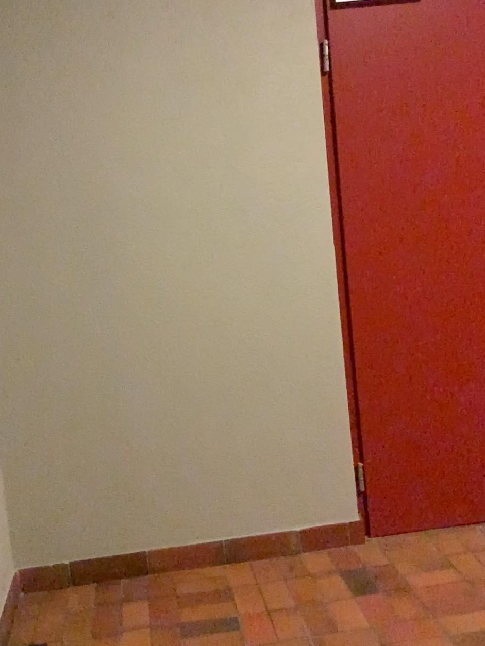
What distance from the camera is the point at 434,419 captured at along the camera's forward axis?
3352mm

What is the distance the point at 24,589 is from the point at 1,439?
57 centimetres

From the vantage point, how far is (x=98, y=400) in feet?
10.2

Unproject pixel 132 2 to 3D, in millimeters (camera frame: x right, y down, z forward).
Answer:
(-397, -1162, 2910)

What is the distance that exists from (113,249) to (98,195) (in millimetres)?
208

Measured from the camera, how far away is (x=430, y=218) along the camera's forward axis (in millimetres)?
3227

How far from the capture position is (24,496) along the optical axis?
312cm

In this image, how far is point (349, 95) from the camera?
10.2ft

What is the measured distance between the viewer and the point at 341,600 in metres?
2.87

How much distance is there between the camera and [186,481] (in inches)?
127

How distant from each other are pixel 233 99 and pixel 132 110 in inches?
14.7

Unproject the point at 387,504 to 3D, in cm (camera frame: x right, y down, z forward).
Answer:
(58, 73, 338)

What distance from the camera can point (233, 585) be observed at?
3050 mm

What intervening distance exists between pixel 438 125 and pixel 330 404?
1154 mm

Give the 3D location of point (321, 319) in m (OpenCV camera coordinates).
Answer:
(0.31, -0.02, 3.18)

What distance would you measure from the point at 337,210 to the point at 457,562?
1.37 m

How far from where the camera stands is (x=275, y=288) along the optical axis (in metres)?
3.14

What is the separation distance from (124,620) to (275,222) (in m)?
1.52
